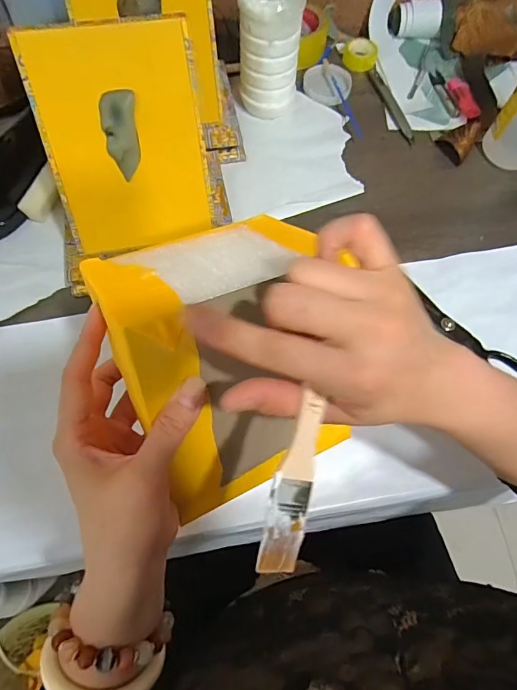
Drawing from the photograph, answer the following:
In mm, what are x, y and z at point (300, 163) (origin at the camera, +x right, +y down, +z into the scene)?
(58, -253, 594)

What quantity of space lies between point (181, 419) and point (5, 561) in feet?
1.098

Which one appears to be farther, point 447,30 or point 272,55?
point 447,30

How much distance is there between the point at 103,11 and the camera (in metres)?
0.478

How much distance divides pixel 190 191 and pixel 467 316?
0.346 meters

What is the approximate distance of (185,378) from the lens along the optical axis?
24.6 centimetres

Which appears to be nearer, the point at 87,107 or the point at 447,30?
the point at 87,107

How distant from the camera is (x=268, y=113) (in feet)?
2.027

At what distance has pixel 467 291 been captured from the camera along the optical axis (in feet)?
1.668

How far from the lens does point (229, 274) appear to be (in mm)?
261

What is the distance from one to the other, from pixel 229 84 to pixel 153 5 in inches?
5.92

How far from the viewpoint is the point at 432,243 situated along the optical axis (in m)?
0.555

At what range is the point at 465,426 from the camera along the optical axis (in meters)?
0.256

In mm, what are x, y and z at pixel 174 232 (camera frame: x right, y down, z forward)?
(-93, -125, 473)

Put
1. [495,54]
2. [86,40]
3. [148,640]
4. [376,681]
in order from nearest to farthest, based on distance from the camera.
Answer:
[376,681] < [148,640] < [86,40] < [495,54]

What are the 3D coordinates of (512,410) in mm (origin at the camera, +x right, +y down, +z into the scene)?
(162, 42, 274)

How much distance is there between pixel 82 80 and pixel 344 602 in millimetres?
491

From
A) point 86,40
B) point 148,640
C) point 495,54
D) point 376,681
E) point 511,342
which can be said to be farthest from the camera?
point 495,54

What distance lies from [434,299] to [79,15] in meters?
0.514

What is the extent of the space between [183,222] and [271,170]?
7.31 inches

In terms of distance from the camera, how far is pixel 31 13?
62.6 cm

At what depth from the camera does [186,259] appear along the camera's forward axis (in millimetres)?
286

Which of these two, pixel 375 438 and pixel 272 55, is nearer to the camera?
pixel 375 438
